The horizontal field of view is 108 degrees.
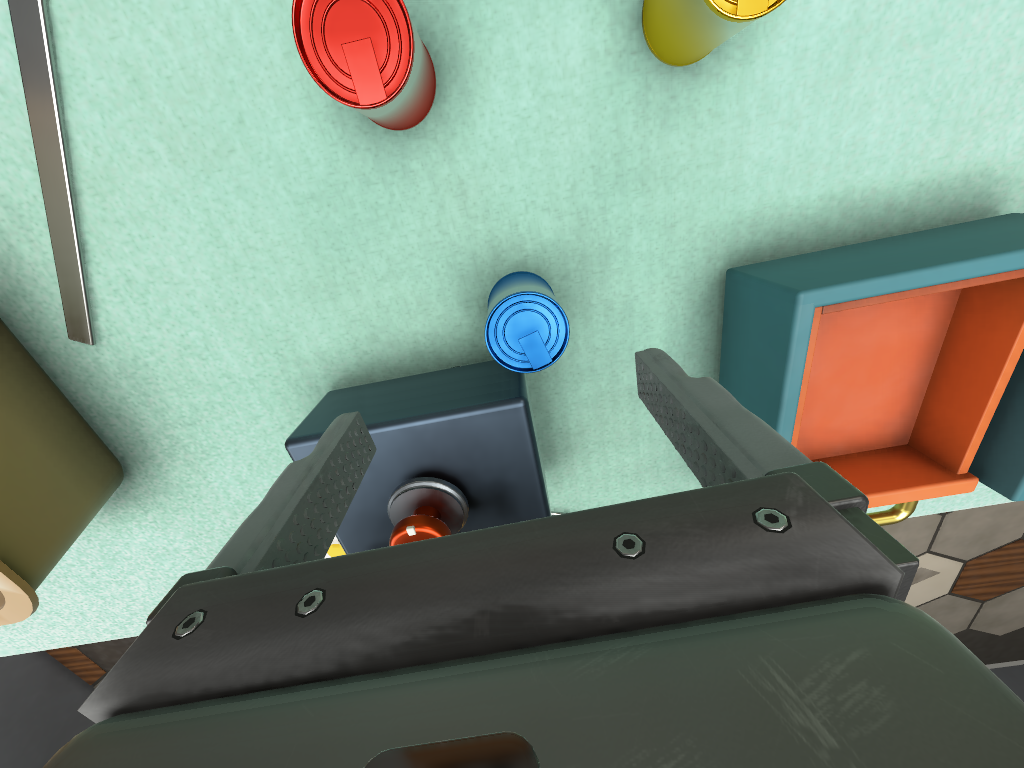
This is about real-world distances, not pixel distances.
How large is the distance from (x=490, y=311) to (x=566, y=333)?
0.050 metres

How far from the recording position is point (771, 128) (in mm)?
249

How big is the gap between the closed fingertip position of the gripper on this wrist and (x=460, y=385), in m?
0.132

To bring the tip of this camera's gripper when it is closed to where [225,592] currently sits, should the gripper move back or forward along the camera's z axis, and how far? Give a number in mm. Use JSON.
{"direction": "back", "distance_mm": 88}

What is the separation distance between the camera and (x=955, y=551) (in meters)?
1.606

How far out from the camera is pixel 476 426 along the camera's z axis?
0.828 feet

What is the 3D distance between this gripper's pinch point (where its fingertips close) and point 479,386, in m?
0.122

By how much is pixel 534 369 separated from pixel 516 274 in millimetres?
79

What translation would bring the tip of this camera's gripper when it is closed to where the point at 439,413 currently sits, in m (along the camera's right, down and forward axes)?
(-0.043, 0.012, 0.098)

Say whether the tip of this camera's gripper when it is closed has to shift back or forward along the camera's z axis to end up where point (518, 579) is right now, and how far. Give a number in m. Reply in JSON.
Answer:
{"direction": "back", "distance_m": 0.098}

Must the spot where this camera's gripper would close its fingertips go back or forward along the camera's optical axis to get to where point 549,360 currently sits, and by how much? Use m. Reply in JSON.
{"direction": "forward", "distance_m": 0.093}

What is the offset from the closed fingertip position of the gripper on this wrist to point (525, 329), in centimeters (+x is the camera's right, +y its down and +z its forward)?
(1.4, -4.2, 8.5)

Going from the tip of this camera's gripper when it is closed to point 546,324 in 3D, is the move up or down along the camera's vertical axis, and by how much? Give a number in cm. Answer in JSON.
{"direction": "up", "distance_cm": 4.5}

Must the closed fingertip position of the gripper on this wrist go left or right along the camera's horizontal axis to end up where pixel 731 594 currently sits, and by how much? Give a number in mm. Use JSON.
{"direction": "right", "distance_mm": 33}

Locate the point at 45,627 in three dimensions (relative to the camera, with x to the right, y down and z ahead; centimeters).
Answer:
(-57.1, 29.8, 45.9)

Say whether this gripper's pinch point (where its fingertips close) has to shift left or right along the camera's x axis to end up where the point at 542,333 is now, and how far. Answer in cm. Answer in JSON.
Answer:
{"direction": "right", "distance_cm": 2.5}

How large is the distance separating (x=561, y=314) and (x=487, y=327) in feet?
0.153

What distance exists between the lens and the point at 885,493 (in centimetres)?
30.6

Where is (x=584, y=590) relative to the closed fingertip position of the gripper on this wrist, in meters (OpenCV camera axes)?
(0.015, 0.021, -0.101)

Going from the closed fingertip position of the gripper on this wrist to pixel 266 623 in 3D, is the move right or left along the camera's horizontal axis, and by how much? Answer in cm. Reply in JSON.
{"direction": "left", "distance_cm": 3.2}
